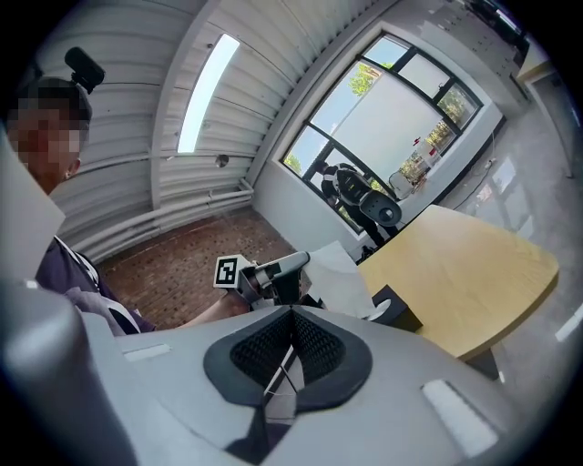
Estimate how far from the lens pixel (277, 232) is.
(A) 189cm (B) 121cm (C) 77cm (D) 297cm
D

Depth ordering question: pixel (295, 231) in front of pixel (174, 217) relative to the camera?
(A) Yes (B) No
B

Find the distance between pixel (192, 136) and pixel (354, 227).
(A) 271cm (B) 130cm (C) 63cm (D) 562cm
A

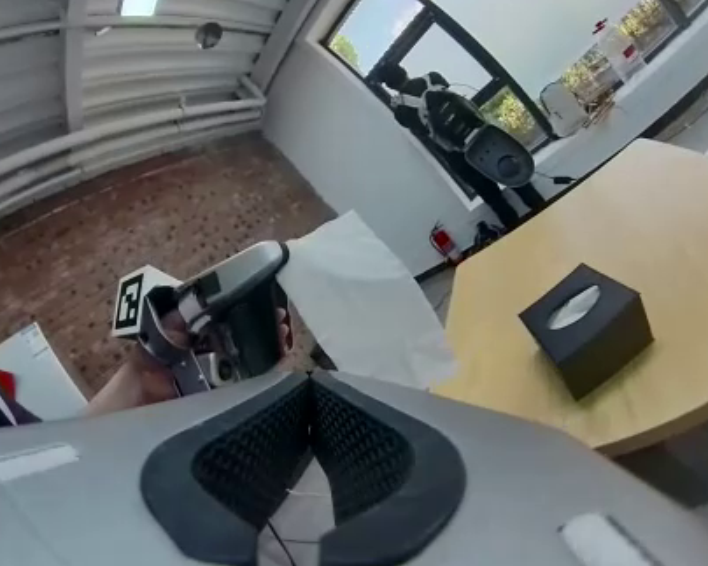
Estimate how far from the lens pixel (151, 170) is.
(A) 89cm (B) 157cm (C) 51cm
B

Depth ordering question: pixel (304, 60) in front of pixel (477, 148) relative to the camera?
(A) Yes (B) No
B

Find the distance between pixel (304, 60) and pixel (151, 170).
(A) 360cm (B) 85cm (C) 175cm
C

